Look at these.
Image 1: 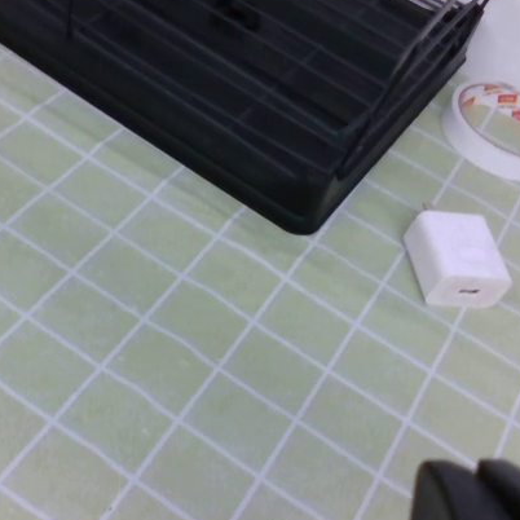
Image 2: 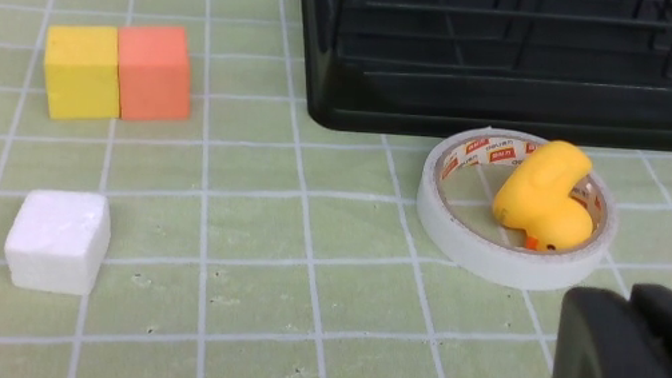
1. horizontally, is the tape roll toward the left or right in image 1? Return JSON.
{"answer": "right"}
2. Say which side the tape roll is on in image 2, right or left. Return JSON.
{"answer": "right"}
